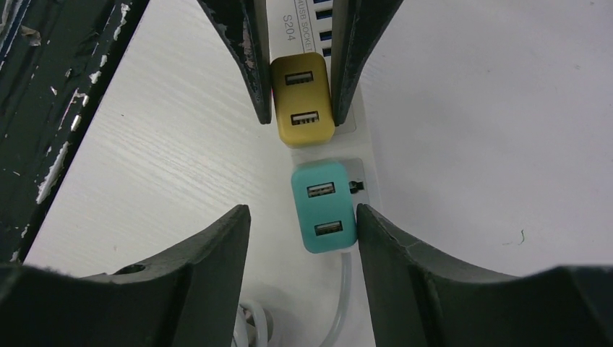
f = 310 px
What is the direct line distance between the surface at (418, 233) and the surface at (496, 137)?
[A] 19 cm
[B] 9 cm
B
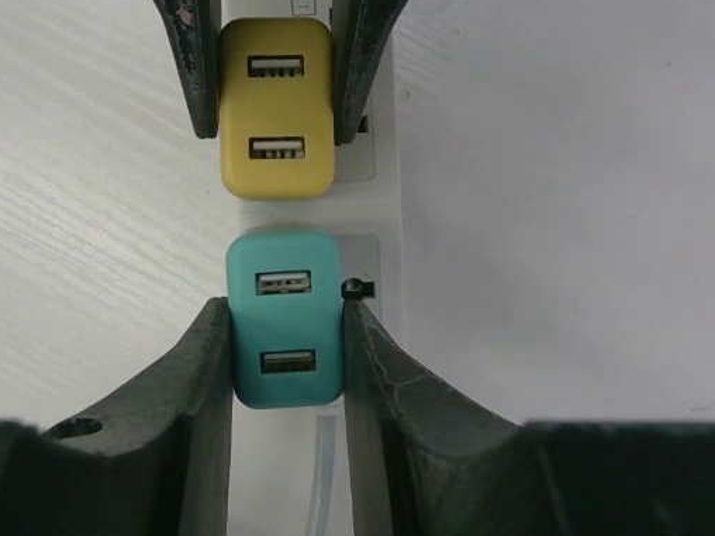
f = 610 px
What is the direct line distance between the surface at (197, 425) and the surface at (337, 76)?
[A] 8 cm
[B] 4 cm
A
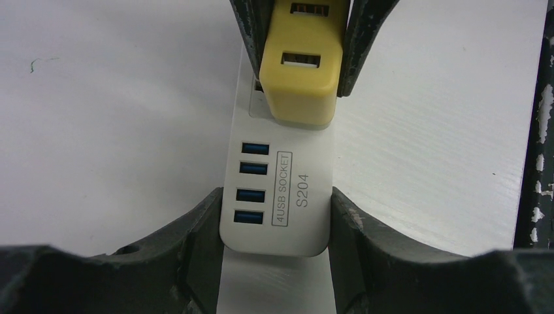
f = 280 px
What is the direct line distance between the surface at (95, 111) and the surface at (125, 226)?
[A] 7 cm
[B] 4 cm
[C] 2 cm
A
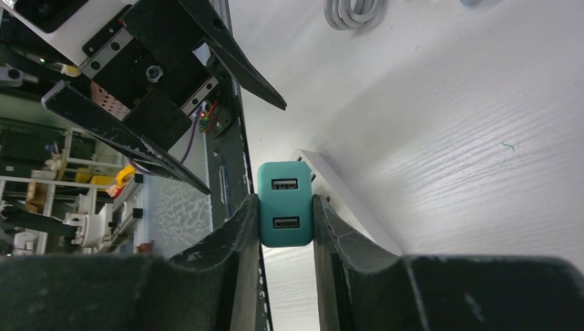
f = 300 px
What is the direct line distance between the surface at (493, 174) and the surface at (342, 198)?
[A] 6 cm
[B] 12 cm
B
